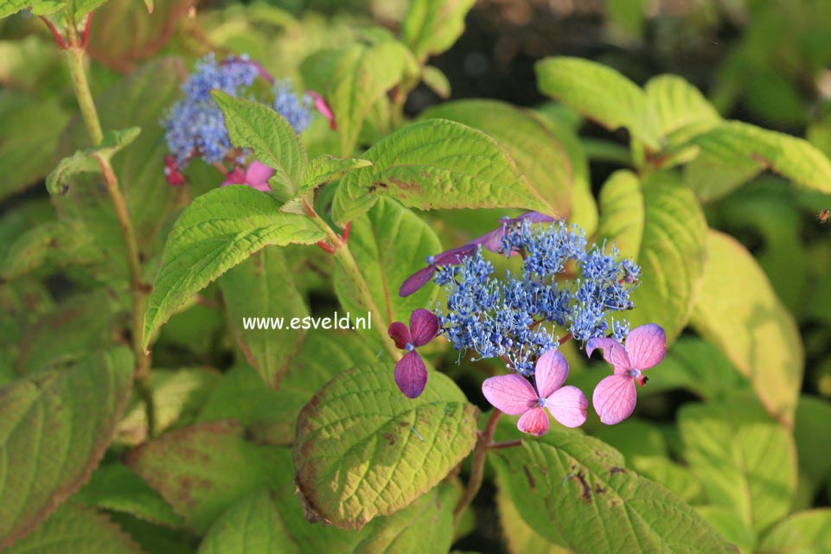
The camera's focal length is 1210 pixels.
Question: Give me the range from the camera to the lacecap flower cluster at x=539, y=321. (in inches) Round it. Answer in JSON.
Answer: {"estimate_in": 14}

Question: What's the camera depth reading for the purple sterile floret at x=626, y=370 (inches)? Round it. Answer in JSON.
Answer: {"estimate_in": 13}

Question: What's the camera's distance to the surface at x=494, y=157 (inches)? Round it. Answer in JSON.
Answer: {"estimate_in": 13}

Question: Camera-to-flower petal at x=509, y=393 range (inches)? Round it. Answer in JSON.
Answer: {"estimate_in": 13}

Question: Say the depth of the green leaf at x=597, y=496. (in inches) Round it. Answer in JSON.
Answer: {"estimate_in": 14}

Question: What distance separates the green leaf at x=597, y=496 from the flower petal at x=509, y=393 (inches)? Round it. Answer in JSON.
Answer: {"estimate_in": 2}

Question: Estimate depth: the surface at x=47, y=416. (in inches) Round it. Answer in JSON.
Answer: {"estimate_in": 17}

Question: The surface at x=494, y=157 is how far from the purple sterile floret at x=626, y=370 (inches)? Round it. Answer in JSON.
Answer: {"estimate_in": 3}

